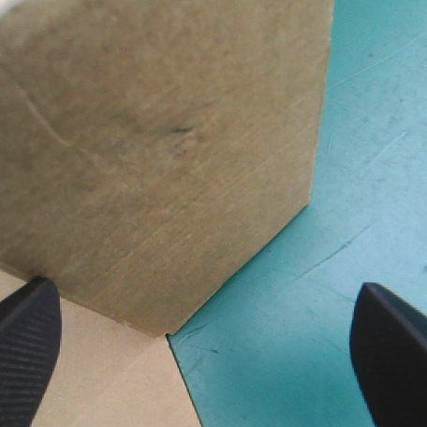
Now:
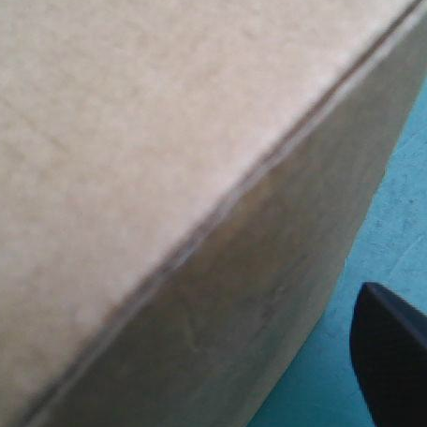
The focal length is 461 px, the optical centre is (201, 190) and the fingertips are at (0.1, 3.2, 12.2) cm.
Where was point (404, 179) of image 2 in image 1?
[397, 79]
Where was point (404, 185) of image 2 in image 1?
[397, 85]
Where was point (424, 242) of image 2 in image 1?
[407, 138]
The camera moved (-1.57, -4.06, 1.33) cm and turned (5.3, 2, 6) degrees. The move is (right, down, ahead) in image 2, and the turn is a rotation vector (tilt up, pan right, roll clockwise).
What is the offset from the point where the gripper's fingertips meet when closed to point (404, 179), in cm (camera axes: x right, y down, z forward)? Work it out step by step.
Same point in image 1: (397, 79)
Lens distortion: small
Corrected for the turn = (397, 79) rotated by (-5.3, -2, -6) degrees = (365, 106)
Disparity in y = 106 - 179 = -73 px
Pixels from centre = 106 - 190 = -84 px
Depth = (focal length · move down - pixels from centre · move ahead) / disparity = (461 · (-4.06) - (-84) · 1.33) / (-73) = (-1871.66 - (-111.72)) / (-73) = -1759.94 / (-73) = 24.1 cm
Right of the camera = (x - centre x) · depth / focal length = (404 - 201) · 24.1 / 461 = 10.6 cm
Down from the camera = (y - centre y) · depth / focal length = (179 - 190) · 24.1 / 461 = -0.6 cm
From the fingertips = (right, down, depth) - fingertips = (10.6, -0.6, 24.1) - (0.1, 3.2, 12.2) = (10.5, -3.8, 11.9) cm
Between the fingers? no
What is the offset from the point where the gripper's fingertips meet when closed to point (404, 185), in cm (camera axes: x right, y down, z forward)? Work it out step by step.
Same point in image 1: (397, 85)
Lens distortion: small
Corrected for the turn = (397, 85) rotated by (-5.3, -2, -6) degrees = (366, 112)
Disparity in y = 112 - 185 = -73 px
Pixels from centre = 112 - 190 = -78 px
Depth = (focal length · move down - pixels from centre · move ahead) / disparity = (461 · (-4.06) - (-78) · 1.33) / (-73) = (-1871.66 - (-103.74)) / (-73) = -1767.92 / (-73) = 24.2 cm
Right of the camera = (x - centre x) · depth / focal length = (404 - 201) · 24.2 / 461 = 10.7 cm
Down from the camera = (y - centre y) · depth / focal length = (185 - 190) · 24.2 / 461 = -0.3 cm
From the fingertips = (right, down, depth) - fingertips = (10.7, -0.3, 24.2) - (0.1, 3.2, 12.2) = (10.6, -3.5, 12.0) cm
Between the fingers? no
